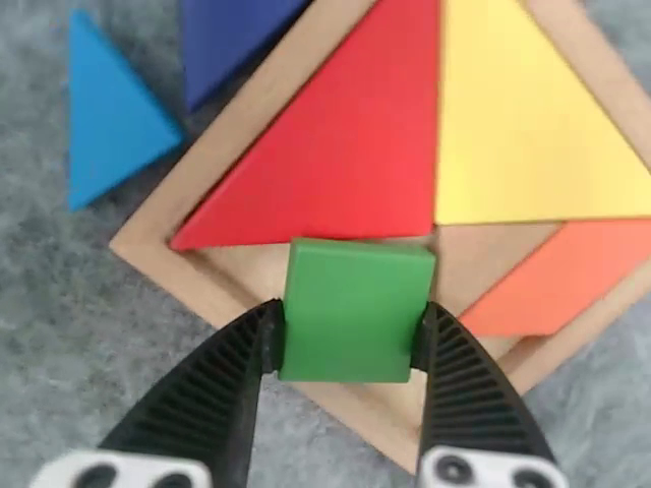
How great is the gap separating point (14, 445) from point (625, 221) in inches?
7.90

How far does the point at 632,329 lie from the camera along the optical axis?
154 millimetres

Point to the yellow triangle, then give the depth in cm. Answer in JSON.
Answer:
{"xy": [519, 133], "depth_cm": 12.2}

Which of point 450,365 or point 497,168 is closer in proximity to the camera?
point 450,365

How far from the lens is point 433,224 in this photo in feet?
0.425

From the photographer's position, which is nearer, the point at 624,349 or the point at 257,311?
the point at 257,311

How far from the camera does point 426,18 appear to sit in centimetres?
11.0

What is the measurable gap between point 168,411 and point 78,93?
7.6 cm

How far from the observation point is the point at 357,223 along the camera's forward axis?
12.4cm

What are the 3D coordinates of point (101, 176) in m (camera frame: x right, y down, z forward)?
(-0.059, -0.017, 0.116)

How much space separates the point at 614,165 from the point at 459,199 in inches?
1.76

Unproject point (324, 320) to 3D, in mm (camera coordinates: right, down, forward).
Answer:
(-3, 21, 123)

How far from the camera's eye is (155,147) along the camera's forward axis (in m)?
0.115

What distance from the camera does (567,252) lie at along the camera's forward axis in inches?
5.33

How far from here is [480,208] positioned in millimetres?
127

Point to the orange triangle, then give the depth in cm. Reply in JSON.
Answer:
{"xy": [565, 280], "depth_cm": 13.8}

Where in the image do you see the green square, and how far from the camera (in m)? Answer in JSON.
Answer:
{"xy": [355, 310], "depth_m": 0.123}

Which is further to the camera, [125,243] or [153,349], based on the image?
[153,349]

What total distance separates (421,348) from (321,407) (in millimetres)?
42

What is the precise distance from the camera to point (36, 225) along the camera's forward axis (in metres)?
0.127

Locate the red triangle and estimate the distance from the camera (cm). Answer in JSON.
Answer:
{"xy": [336, 153], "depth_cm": 11.8}

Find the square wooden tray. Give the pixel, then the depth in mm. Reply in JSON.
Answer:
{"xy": [194, 276], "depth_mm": 126}
